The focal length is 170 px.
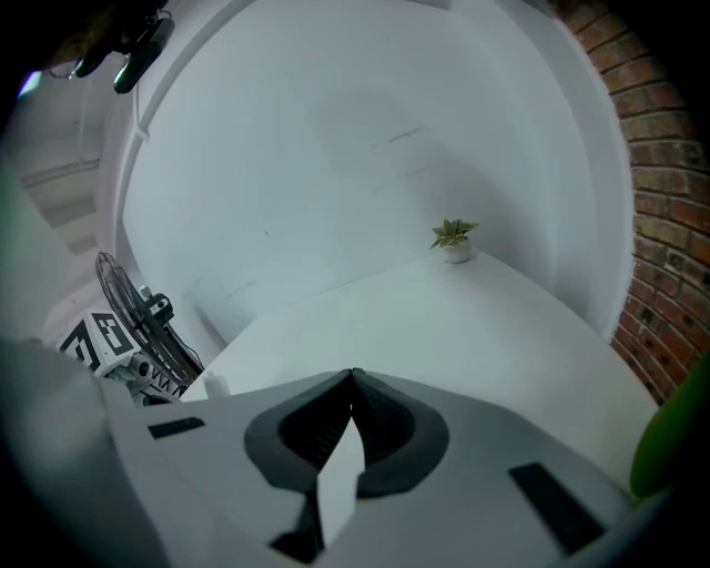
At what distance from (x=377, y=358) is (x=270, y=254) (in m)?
0.472

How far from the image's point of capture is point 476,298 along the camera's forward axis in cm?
20.6

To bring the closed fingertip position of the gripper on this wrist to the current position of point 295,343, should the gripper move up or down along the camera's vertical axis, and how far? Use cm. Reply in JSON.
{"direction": "down", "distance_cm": 6.5}

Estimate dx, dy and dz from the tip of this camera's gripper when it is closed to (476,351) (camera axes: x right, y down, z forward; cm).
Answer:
(13.2, 1.4, 3.6)

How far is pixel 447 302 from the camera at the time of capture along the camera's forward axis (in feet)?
0.758

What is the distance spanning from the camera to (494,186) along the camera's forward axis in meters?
0.307

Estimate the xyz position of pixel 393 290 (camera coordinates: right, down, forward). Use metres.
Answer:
(0.081, 0.010, 0.341)

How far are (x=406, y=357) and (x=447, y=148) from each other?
45.1cm

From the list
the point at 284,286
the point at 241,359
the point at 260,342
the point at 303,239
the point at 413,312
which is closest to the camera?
the point at 413,312

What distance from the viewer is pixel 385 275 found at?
0.422 metres

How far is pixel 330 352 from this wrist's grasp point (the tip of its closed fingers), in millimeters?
159

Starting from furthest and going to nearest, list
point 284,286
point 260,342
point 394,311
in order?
point 284,286 → point 260,342 → point 394,311

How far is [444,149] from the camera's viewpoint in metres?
0.301

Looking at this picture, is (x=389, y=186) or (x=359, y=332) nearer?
(x=359, y=332)

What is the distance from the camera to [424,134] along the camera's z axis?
0.297 metres

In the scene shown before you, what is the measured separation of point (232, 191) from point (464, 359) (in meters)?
0.700

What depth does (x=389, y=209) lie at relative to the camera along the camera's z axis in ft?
1.277

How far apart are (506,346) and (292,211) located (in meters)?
0.523

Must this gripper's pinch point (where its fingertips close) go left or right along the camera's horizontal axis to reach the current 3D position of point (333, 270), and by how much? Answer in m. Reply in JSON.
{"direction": "left", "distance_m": 0.054}

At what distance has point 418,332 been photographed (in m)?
0.208

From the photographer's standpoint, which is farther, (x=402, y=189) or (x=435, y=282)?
(x=402, y=189)

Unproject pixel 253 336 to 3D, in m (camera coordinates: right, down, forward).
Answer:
(-0.305, 0.155, 0.454)

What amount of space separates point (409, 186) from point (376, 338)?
1.151ft

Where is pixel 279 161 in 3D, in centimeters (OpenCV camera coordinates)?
(-20.7, -34.3, 37.9)

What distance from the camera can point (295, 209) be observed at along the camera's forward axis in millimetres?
432

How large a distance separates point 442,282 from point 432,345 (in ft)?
0.475

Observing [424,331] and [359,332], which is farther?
[359,332]
